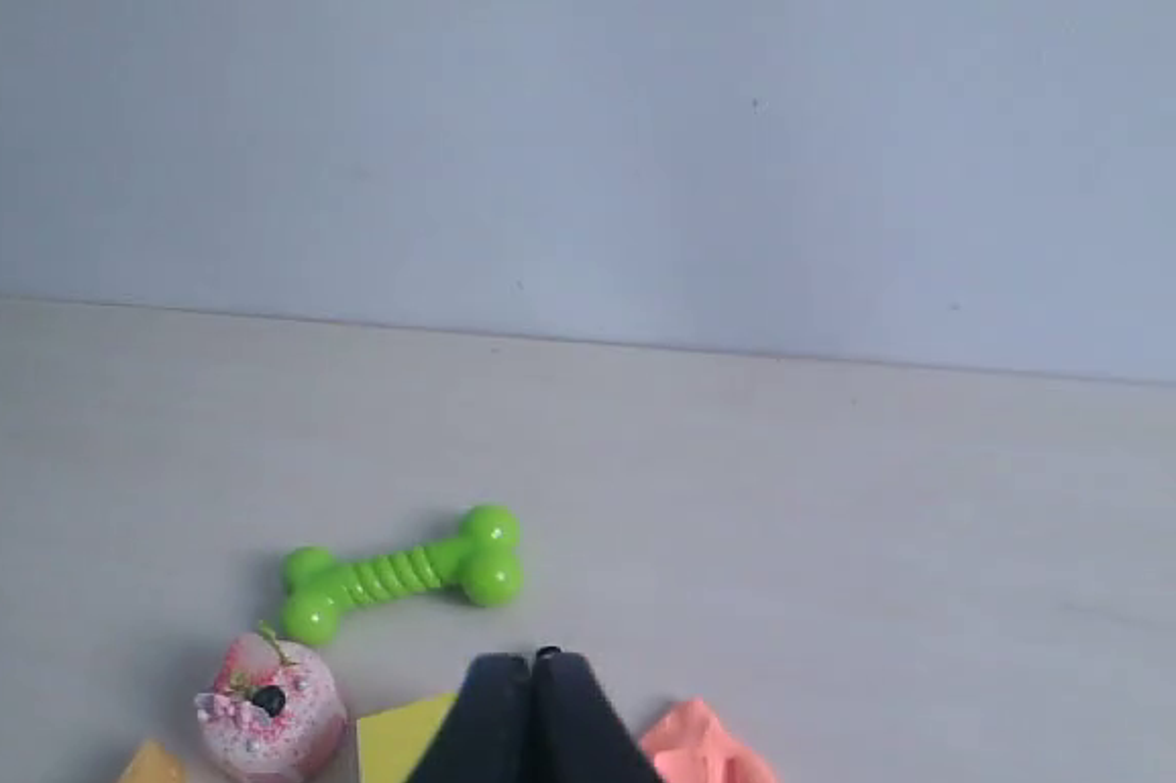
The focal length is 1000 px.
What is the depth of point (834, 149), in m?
0.482
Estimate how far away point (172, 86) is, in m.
0.615
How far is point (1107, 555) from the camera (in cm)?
47.7
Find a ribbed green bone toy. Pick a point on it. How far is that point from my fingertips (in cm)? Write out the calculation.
Where the fingertips would meet: at (533, 730), depth: about 12.0 cm
Ribbed green bone toy: at (475, 559), depth: about 53.4 cm
Ahead = object depth - fingertip depth = 53.4 - 12.0 = 41.4 cm
Right of the fingertips: about -2.5 cm
Down from the fingertips: about 2.6 cm
Distance = sqrt(ahead^2 + right^2 + down^2) = sqrt(41.4^2 + (-2.5)^2 + 2.6^2) = 41.6 cm
